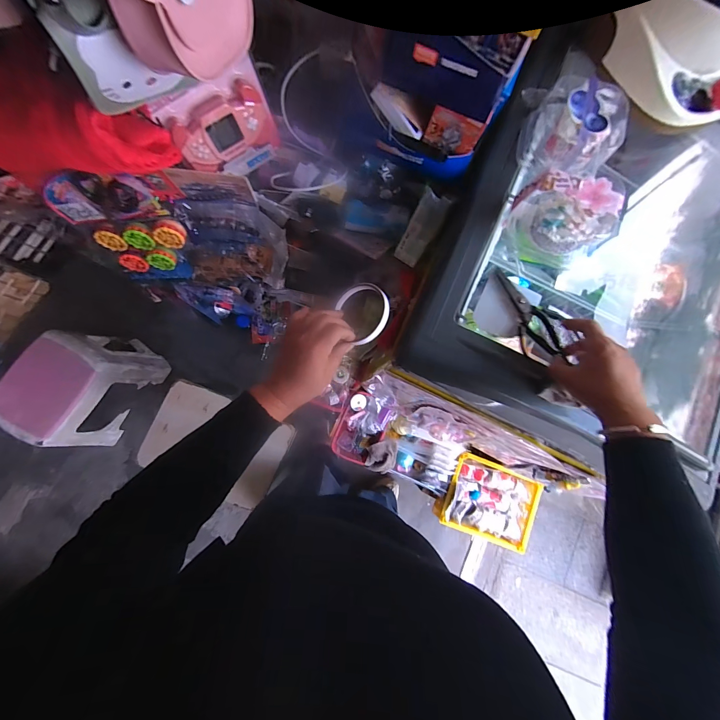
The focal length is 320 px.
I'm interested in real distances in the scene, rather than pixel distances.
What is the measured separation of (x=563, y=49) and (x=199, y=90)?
582 mm

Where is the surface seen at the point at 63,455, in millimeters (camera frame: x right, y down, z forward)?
(-1017, 327, 1102)

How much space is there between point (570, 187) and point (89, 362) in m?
1.151

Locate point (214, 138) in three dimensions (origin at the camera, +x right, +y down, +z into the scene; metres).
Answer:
(-0.219, -0.335, 0.485)

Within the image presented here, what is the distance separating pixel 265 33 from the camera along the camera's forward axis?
57.8 centimetres

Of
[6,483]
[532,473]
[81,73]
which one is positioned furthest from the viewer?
[6,483]

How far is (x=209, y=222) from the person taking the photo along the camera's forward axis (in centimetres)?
54.9

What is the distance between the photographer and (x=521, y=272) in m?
0.676

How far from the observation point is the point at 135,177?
410 millimetres

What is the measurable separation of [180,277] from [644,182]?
1106 millimetres

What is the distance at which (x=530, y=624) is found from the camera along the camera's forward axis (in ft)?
4.150

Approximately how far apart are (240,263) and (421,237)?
14.78 inches

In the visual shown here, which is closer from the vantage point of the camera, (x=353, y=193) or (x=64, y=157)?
(x=64, y=157)

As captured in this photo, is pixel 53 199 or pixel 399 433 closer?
pixel 53 199

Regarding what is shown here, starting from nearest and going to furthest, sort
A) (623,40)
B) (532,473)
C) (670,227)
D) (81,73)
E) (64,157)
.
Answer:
(81,73) → (64,157) → (623,40) → (532,473) → (670,227)

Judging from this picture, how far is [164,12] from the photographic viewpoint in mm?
236

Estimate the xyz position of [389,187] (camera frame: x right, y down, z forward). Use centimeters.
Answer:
(5.3, -30.7, 56.9)

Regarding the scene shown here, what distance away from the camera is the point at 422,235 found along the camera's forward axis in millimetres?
566

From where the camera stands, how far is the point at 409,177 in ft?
1.814

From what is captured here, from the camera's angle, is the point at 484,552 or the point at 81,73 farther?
the point at 484,552

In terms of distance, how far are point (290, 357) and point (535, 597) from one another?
1.528 meters

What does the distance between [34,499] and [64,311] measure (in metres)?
0.696

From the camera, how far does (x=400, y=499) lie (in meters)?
1.265
